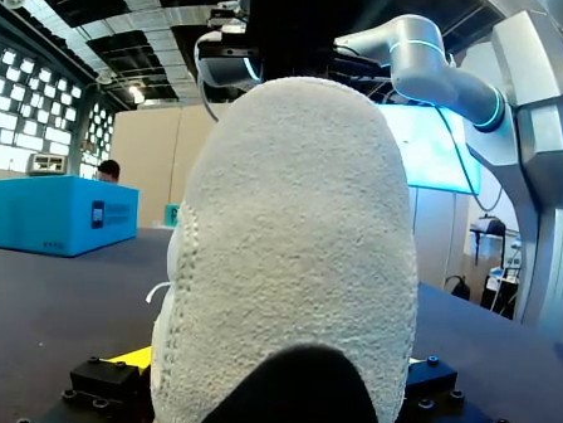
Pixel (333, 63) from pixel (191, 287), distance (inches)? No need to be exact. That's roughly 8 inches.
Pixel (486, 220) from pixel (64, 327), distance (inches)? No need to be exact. That's roughly 125 inches.
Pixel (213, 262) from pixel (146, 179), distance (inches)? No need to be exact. That's roughly 102 inches.
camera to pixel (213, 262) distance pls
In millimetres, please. About 60 millimetres from the camera.
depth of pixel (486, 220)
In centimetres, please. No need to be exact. Around 223 centimetres.
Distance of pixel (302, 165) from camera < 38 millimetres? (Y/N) N
